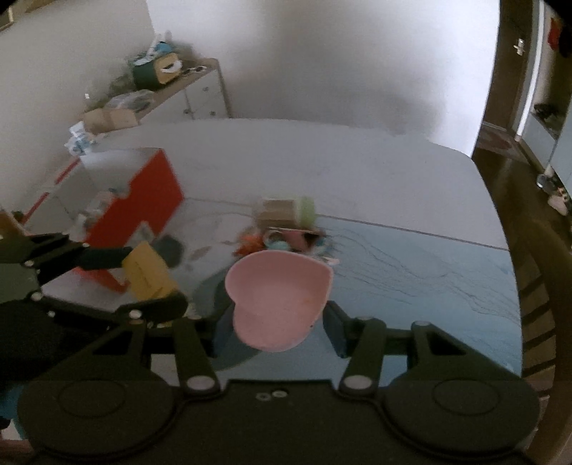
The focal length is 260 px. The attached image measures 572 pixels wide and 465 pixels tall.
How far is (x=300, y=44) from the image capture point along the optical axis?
0.913 m

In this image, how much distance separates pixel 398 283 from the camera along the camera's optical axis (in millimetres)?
300

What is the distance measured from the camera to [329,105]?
1.114 m

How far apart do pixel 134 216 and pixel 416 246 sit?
1.296 feet

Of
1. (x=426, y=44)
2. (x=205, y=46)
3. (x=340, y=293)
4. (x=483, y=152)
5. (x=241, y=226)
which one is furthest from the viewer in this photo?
(x=483, y=152)

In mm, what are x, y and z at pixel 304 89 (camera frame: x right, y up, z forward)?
(111, 718, 1086)

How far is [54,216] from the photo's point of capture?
40.5 cm

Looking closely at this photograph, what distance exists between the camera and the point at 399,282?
11.82 inches

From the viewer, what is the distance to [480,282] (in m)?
0.279

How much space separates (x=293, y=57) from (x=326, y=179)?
0.896 metres

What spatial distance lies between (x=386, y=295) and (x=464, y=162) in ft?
1.210

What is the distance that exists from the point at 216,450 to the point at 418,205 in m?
0.420

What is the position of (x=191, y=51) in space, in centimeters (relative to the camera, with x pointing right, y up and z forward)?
(-44.6, 97.0, 103.0)

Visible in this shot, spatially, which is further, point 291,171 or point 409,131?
point 409,131

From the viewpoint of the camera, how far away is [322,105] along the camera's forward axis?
3.694 ft

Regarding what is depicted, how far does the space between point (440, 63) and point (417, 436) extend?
1247 mm

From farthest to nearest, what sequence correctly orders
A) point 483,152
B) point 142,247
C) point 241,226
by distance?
point 483,152, point 241,226, point 142,247

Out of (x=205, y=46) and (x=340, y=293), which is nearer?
(x=340, y=293)

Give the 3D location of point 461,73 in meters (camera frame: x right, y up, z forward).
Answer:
(0.763, 0.719, 0.752)

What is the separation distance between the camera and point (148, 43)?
948 mm

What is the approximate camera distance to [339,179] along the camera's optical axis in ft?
1.412

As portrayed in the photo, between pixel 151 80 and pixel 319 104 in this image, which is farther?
pixel 319 104

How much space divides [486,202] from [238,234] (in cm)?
42.5
